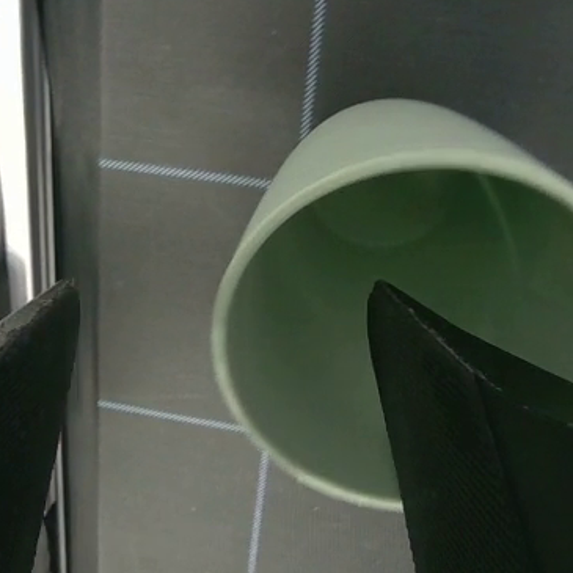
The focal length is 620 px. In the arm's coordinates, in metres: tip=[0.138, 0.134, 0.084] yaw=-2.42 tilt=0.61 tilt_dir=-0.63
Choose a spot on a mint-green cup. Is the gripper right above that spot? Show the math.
Mint-green cup: at (407, 193)
Where the gripper would land: (256, 218)
Offset right in the image ~ 0.052 m
Offset up in the image ~ 0.011 m
Image right, in the arm's axes = (cos(yaw), sin(yaw)) = (cos(-2.42), sin(-2.42)) = (-0.751, -0.661)
Image up, in the arm's axes = (-sin(yaw), cos(yaw)) = (0.661, -0.751)
Move = offset right * image right + offset up * image up = 0.052 * (-0.751, -0.661) + 0.011 * (0.661, -0.751) = (-0.032, -0.043) m
Goal = tip + move = (0.138, 0.134) + (-0.032, -0.043) = (0.106, 0.091) m
Length of the move = sqrt((-0.032)**2 + (-0.043)**2) = 0.054 m
Lined up (within 0.02 m)? 0.054 >= 0.02, so no
